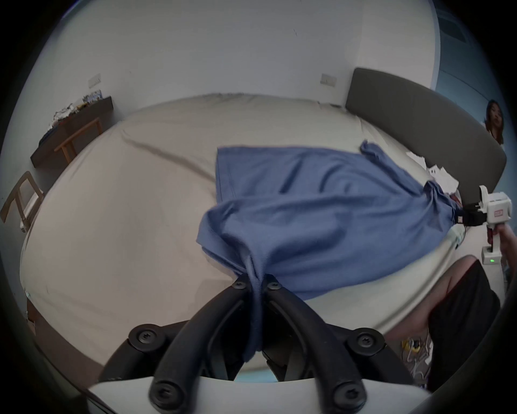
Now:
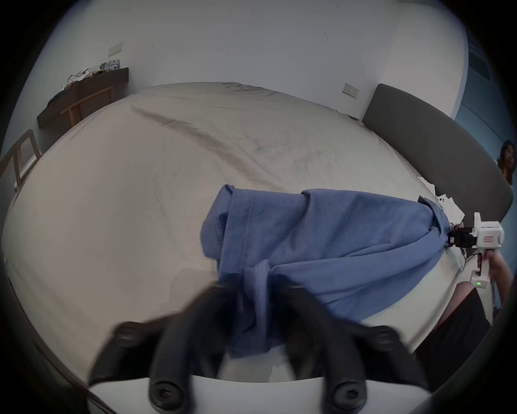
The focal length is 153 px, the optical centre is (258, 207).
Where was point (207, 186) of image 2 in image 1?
[197, 204]
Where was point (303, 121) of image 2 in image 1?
[280, 123]
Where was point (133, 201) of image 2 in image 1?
[145, 223]
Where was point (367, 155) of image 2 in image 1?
[345, 144]
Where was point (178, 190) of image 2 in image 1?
[177, 210]
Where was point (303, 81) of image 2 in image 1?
[280, 79]
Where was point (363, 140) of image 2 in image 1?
[343, 128]
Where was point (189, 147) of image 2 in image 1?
[180, 173]
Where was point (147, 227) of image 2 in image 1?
[159, 240]
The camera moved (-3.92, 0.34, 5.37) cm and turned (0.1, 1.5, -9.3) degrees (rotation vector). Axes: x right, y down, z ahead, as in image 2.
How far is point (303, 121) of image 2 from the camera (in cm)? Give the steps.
In image 1: (280, 123)
Lens distortion: too large to triangulate
Estimated depth ≈ 47.1 cm
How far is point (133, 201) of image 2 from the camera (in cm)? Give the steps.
In image 1: (145, 223)
Lens distortion: too large to triangulate
Estimated depth ≈ 14.1 cm
